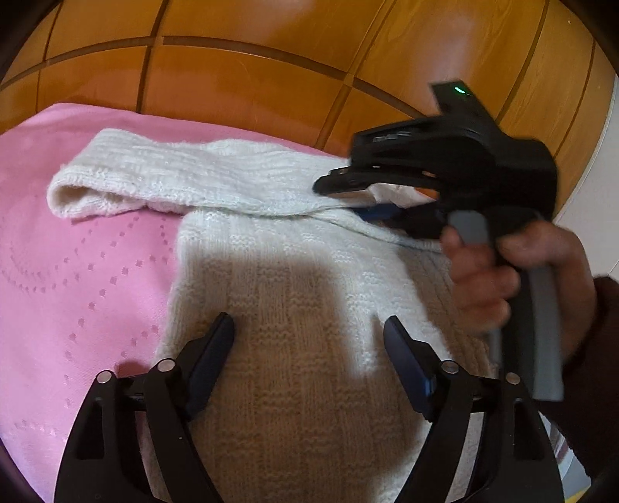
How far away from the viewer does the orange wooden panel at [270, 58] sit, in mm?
289 millimetres
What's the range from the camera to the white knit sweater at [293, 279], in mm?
143 millimetres
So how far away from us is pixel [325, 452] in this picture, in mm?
79 millimetres
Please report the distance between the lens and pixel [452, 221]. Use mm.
135 millimetres
